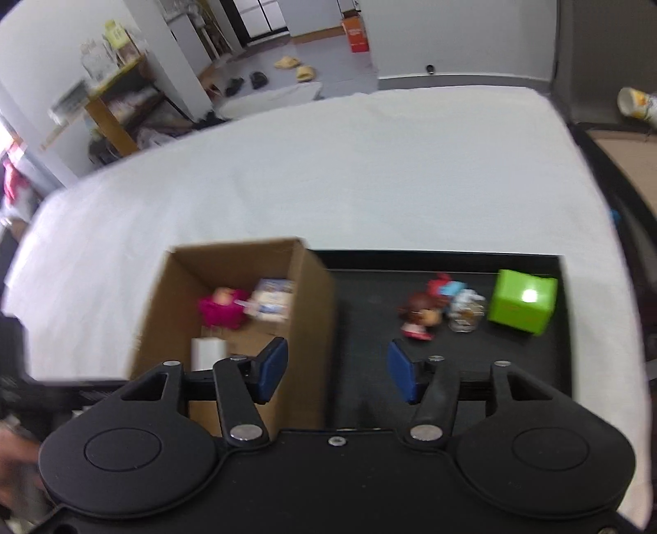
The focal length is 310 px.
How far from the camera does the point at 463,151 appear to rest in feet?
1.236

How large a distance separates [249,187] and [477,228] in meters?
0.343

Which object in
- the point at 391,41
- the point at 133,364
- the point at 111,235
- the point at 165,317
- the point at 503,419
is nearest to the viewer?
the point at 503,419

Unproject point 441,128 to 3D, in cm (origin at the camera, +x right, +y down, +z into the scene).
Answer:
(15.7, -22.2, 41.1)

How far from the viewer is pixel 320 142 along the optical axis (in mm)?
467

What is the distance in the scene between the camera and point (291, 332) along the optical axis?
0.699 ft

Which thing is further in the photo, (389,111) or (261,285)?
(389,111)

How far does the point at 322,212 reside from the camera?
38.9 centimetres

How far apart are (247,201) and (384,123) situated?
0.253m

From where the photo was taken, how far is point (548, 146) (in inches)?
13.46

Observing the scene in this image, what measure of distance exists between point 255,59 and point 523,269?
2.766 m

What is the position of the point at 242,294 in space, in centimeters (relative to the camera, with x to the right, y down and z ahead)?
(-10.1, 2.3, 30.8)

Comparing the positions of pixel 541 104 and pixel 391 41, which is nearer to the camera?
pixel 541 104

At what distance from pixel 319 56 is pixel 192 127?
1.026 meters

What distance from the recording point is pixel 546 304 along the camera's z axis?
0.208 meters

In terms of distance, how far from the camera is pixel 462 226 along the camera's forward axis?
1.056ft

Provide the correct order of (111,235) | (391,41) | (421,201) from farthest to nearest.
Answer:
(391,41) > (111,235) > (421,201)

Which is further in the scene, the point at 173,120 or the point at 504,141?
the point at 173,120

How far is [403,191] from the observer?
37.0 cm

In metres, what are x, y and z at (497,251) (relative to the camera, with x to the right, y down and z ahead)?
(0.169, -0.023, 0.294)

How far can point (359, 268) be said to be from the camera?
0.321 meters

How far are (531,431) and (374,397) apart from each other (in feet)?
0.721

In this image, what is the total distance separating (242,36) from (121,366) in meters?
3.415
